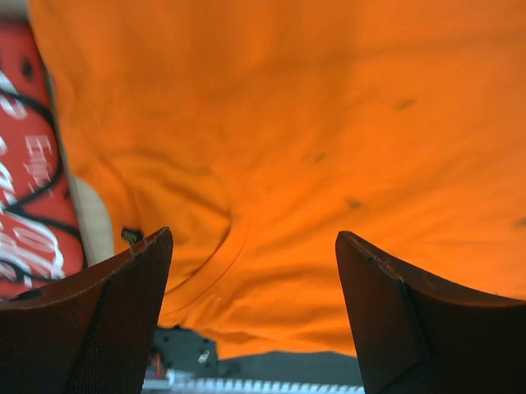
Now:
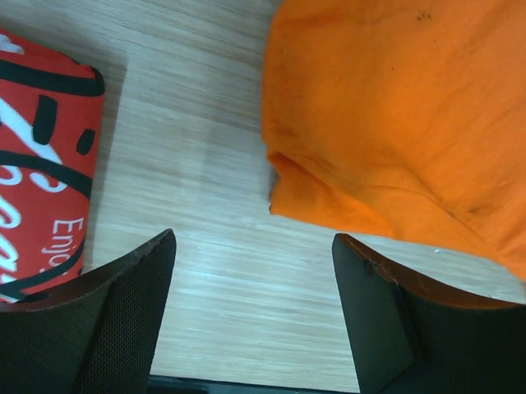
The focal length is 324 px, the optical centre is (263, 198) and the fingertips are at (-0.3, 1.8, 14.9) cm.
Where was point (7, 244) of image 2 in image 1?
[3, 169]
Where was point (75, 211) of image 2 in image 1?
[41, 135]
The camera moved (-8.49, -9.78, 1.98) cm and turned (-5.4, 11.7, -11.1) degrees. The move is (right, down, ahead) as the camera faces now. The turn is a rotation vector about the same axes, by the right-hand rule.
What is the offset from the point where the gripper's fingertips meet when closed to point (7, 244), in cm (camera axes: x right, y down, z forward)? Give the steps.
Match in image 1: (3, 169)
Lens distortion: small
Corrected for the turn = (3, 169) rotated by (5.4, -11.7, 11.1) degrees = (-120, 58)
Shift in y = 58 - 244 = -186 px
Pixels from centre = 58 - 198 = -140 px
Depth = (focal length * move down - pixels from centre * move ahead) / shift = (324 * (-9.78) - (-140) * 1.98) / (-186) = (-3168.72 - (-277.2)) / (-186) = -2891.52 / (-186) = 15.5 cm
Right of the camera ≈ -12.4 cm
Down from the camera ≈ 2.2 cm
From the fingertips = (right, down, depth) - fingertips = (-12.4, 2.2, 15.5) - (-0.3, 1.8, 14.9) = (-12.1, 0.4, 0.6) cm
Is that point where the fingertips would close? no
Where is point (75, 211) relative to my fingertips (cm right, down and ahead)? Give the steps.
Match in image 1: (41, 135)
Lens distortion: small
Corrected for the turn = (41, 135) rotated by (5.4, -11.7, 11.1) degrees = (-59, 29)
Shift in y = 29 - 211 = -182 px
Pixels from centre = 29 - 198 = -169 px
Depth = (focal length * move down - pixels from centre * move ahead) / shift = (324 * (-9.78) - (-169) * 1.98) / (-182) = (-3168.72 - (-334.62)) / (-182) = -2834.1 / (-182) = 15.6 cm
Right of the camera ≈ -9.2 cm
Down from the camera ≈ 0.6 cm
From the fingertips = (right, down, depth) - fingertips = (-9.2, 0.6, 15.6) - (-0.3, 1.8, 14.9) = (-8.9, -1.2, 0.7) cm
Is that point where the fingertips would close? no
